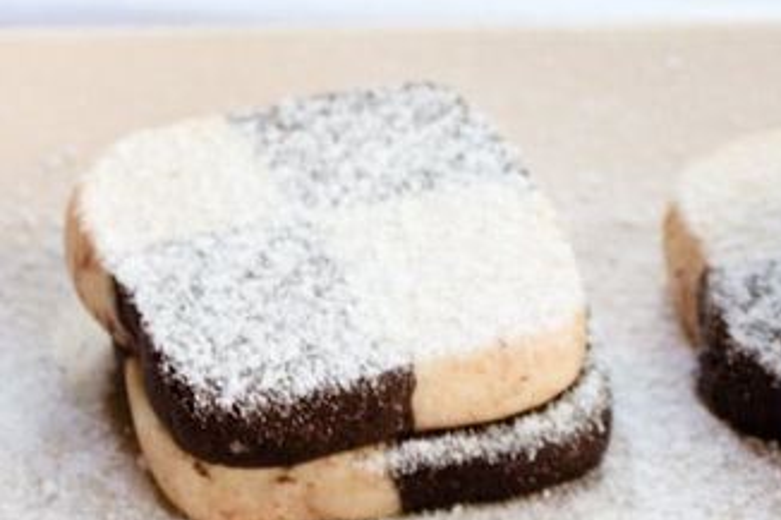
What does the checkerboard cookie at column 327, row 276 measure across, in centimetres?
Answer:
5.0 centimetres.
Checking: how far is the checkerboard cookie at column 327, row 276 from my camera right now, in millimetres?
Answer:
345 millimetres.
